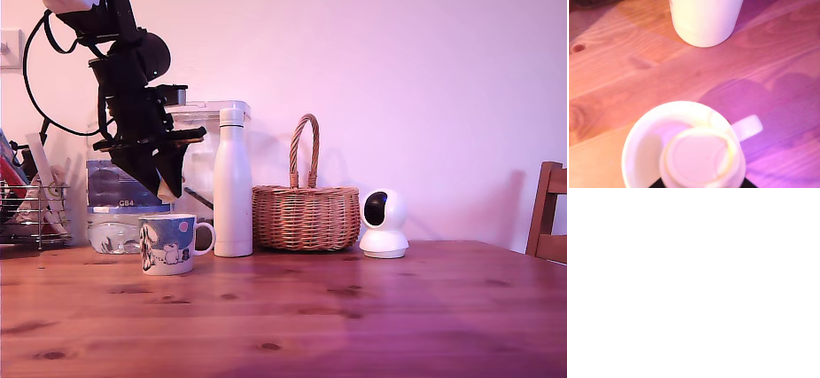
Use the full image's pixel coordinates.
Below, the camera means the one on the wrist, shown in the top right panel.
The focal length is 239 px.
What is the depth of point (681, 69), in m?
0.252
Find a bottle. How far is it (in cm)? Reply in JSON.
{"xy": [705, 17], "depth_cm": 20.4}
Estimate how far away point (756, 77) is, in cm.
25.0
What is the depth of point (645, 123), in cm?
16.7
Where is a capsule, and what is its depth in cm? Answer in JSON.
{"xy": [702, 165], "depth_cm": 9.1}
